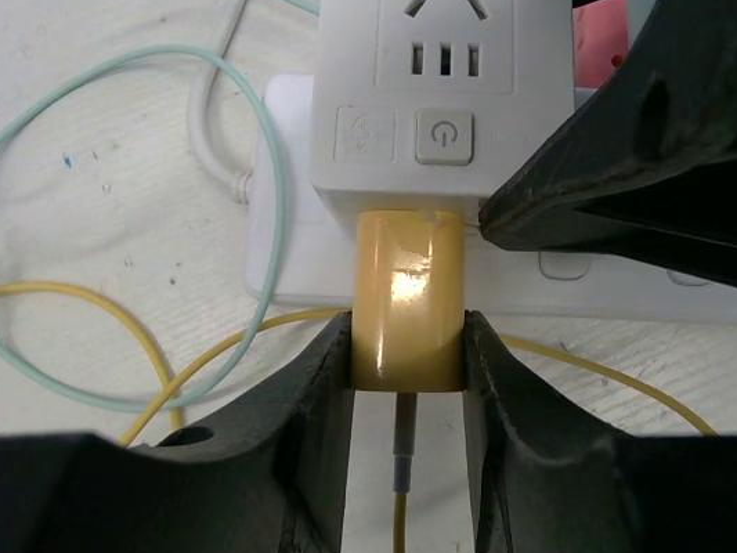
**Does the yellow plug at (407,299) fit in 51 mm of space side to side?**
Yes

**Estimate the actual length of the yellow plug at (407,299). Reply in plain English.**
I'd say 41 mm.

**How far is the cube adapter at (445,64) from where the picture was taken? Reply in plain English.**
125 mm or so.

